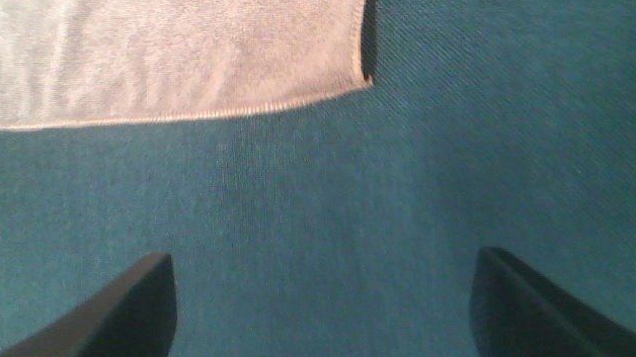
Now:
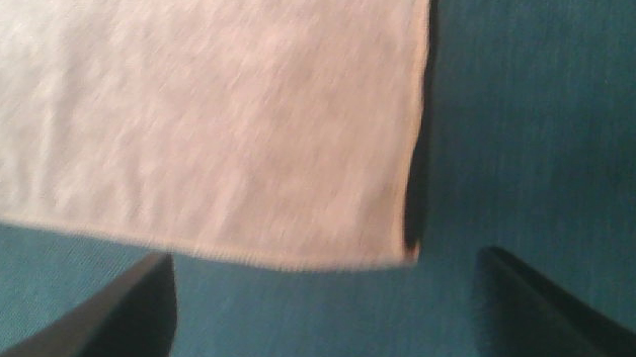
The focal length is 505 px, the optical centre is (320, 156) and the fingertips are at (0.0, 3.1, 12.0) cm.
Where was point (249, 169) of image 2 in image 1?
[240, 43]
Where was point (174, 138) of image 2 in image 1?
[175, 31]
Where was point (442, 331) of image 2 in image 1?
[391, 138]
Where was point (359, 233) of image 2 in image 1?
[328, 71]
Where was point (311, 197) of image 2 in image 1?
[290, 54]
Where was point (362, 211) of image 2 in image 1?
[329, 54]
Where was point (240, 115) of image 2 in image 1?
[231, 5]
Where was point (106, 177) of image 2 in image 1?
[115, 72]
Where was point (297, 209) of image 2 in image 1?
[280, 66]
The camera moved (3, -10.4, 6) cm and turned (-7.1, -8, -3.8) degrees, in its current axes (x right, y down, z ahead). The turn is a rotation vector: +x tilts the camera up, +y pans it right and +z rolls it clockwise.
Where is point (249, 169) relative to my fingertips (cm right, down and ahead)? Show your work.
In image 1: (240, 43)
Lens distortion: small
Without the rotation = (240, 43) rotated by (7.1, 8, 3.8) degrees = (320, -26)
Shift in y = -26 − 169 = -195 px
Pixels from centre = -26 − 156 = -182 px
Depth = (focal length × move down − pixels from centre × move ahead) / shift = (505 × (-10.4) − (-182) × 6) / (-195) = (-5252 − (-1092)) / (-195) = -4160 / (-195) = 21.3 cm
Right of the camera = (x − centre x) × depth / focal length = (249 − 320) × 21.3 / 505 = -3.0 cm
Down from the camera = (y − centre y) × depth / focal length = (169 − 156) × 21.3 / 505 = 0.5 cm
From the fingertips = (right, down, depth) − fingertips = (-3.0, 0.5, 21.3) − (0.0, 3.1, 12.0) = (-3.0, -2.6, 9.3) cm
If I closed now, would that point be between the fingertips? no
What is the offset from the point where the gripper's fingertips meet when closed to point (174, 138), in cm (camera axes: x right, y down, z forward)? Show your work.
In image 1: (175, 31)
Lens distortion: small
Without the rotation = (175, 31) rotated by (7.1, 8, 3.8) degrees = (255, -40)
Shift in y = -40 − 138 = -178 px
Pixels from centre = -40 − 156 = -196 px
Depth = (focal length × move down − pixels from centre × move ahead) / shift = (505 × (-10.4) − (-196) × 6) / (-178) = (-5252 − (-1176)) / (-178) = -4076 / (-178) = 22.9 cm
Right of the camera = (x − centre x) × depth / focal length = (174 − 320) × 22.9 / 505 = -6.6 cm
Down from the camera = (y − centre y) × depth / focal length = (138 − 156) × 22.9 / 505 = -0.8 cm
From the fingertips = (right, down, depth) − fingertips = (-6.6, -0.8, 22.9) − (0.0, 3.1, 12.0) = (-6.6, -3.9, 10.9) cm
If I closed now, would that point be between the fingertips? no
